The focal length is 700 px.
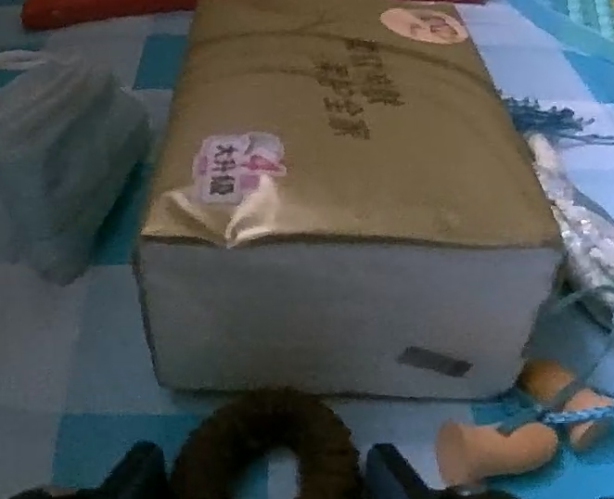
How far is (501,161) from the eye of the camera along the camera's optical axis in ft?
0.527

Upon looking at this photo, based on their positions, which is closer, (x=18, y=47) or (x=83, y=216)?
(x=83, y=216)

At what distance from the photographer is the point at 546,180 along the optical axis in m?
0.204

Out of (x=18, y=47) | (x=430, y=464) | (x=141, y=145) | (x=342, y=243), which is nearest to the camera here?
(x=342, y=243)

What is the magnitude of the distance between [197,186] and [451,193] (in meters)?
0.055

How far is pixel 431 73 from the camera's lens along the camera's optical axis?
7.45 inches

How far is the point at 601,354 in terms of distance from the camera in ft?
0.593

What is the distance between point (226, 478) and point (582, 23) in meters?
0.326

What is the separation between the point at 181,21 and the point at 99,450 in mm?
248

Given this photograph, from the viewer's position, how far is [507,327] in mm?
160

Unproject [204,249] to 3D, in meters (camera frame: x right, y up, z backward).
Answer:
(-0.021, 0.000, -0.141)

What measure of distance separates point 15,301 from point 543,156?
19.3 cm

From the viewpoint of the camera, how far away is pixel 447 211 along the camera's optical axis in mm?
146

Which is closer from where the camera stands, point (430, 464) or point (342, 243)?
point (342, 243)

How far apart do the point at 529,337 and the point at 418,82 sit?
7.5 cm

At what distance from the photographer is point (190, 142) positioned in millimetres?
159

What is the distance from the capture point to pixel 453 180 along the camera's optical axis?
0.505 feet

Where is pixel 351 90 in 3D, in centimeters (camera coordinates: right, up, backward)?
(1.2, 4.2, -17.9)

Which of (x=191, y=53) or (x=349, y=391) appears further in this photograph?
(x=191, y=53)

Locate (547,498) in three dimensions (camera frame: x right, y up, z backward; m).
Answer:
(0.062, -0.062, -0.160)

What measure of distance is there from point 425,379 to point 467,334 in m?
0.019

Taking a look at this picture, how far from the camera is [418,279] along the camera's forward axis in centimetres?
14.9

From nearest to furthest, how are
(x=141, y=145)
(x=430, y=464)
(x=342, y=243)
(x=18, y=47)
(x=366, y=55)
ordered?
(x=342, y=243), (x=430, y=464), (x=366, y=55), (x=141, y=145), (x=18, y=47)
